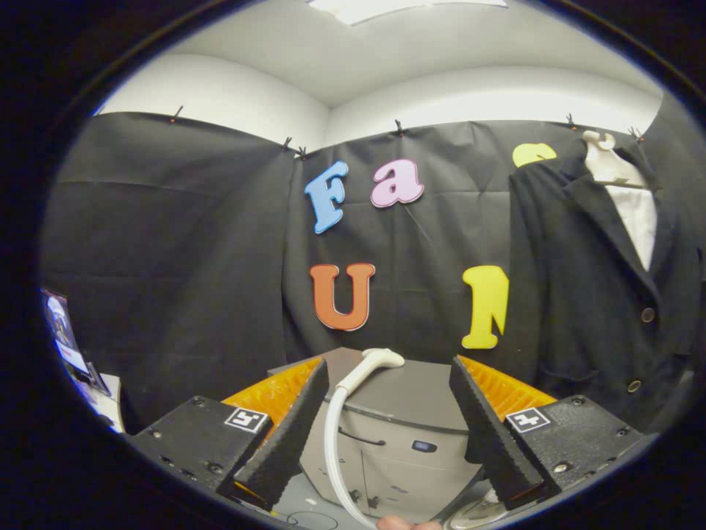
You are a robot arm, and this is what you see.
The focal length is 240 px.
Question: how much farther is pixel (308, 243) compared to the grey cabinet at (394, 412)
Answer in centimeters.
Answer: 71.1

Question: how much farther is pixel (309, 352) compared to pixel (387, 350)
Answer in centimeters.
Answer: 39.5

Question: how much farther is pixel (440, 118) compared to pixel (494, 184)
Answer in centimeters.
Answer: 28.5

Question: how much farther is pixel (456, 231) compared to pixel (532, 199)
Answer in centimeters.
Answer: 46.7

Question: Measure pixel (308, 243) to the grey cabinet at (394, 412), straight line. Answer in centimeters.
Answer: 85.4

